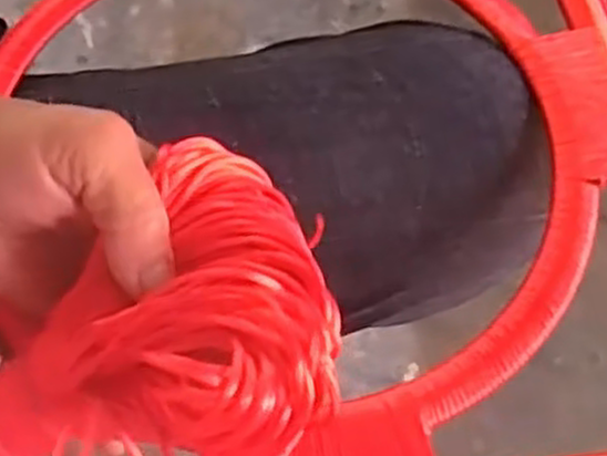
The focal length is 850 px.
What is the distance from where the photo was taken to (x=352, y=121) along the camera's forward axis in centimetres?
36.4

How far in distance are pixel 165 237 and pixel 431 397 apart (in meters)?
0.117

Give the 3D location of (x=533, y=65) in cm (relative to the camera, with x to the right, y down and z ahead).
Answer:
(10.3, -7.3, 39.2)

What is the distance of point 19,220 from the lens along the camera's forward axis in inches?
11.08

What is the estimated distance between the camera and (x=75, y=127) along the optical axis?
0.268 m

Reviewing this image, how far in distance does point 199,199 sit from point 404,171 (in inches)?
4.28

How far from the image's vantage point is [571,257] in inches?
13.68

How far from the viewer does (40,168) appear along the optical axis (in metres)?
0.266

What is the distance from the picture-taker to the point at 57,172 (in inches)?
10.51

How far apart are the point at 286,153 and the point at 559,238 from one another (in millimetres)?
116

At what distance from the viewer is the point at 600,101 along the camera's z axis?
1.248ft

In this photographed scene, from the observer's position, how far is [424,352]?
0.795 metres

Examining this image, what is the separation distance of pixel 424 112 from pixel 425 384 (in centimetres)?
11.5

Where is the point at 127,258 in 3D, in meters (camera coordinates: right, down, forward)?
(-0.057, 0.010, 0.271)

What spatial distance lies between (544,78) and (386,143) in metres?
0.083

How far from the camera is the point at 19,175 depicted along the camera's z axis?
0.882ft

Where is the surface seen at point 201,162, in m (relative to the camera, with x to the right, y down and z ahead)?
(-0.036, -0.023, 0.298)
